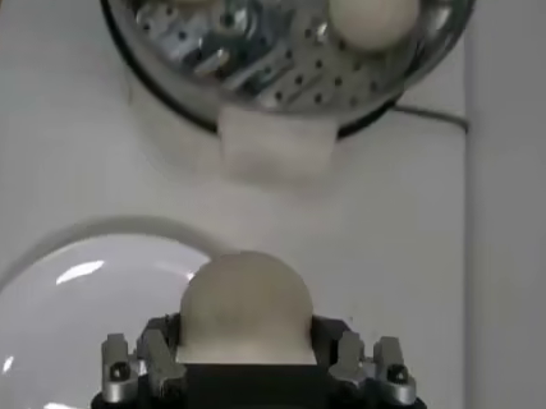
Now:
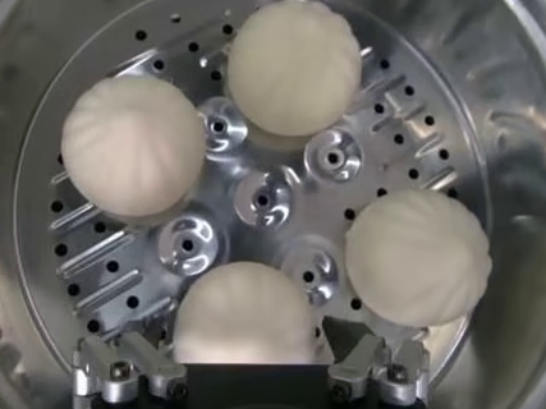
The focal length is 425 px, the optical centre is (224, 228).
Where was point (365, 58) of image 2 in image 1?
out of view
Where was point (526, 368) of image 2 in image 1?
[446, 21]
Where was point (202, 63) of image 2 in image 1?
out of view
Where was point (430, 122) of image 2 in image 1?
out of view
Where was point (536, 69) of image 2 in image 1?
out of view
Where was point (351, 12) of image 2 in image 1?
out of view
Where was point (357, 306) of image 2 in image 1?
[343, 49]
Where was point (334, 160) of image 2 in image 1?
out of view
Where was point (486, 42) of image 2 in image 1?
out of view
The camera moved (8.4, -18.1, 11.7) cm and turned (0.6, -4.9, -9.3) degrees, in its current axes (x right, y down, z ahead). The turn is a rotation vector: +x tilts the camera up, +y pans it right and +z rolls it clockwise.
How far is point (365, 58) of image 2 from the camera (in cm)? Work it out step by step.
In image 1: out of view, so can't triangulate
Depth by eye ≈ 26.4 cm
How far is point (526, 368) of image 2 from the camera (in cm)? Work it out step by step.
In image 1: (446, 21)
Lens distortion: small
Corrected for the turn = (446, 21) rotated by (-0.6, 4.9, 9.3) degrees = (526, 59)
Parallax in y = 59 - 368 = -309 px
Pixels from centre = 59 - 228 = -169 px
Depth = (focal length × move down - pixels from centre × move ahead) / parallax = (425 × (-18.1) - (-169) × 11.7) / (-309) = (-7692.5 - (-1977.3)) / (-309) = -5715.2 / (-309) = 18.5 cm
